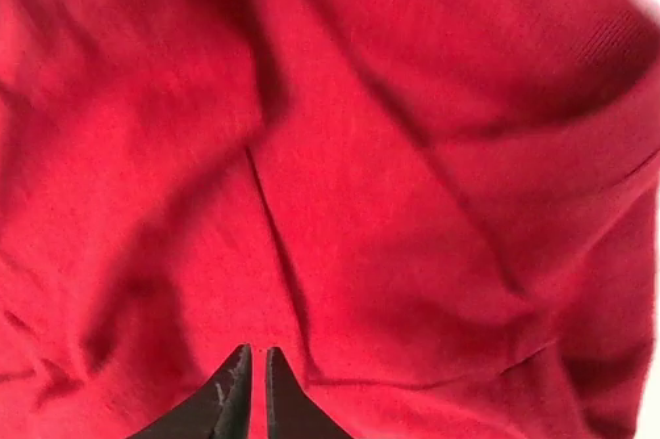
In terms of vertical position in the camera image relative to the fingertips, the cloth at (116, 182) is further up.
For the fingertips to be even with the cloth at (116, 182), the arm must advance 5.7 cm.
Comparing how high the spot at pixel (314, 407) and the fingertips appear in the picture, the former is lower.
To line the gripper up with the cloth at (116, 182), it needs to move 4.9 cm to the left.
